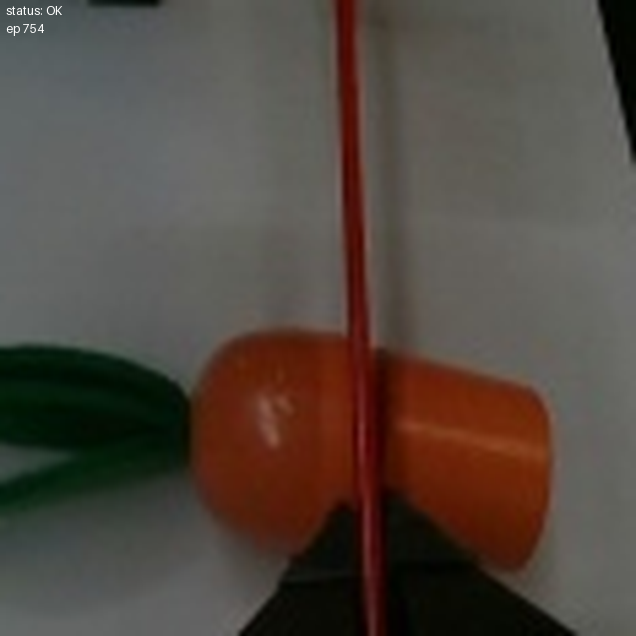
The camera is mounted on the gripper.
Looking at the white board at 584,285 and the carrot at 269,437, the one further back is the white board.
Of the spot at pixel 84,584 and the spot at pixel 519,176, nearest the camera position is the spot at pixel 84,584.
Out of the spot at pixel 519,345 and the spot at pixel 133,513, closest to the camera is the spot at pixel 133,513.
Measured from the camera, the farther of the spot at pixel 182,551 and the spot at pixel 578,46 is the spot at pixel 578,46.
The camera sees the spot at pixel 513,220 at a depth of 0.243 m.
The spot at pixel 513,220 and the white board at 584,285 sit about 0.024 m from each other.
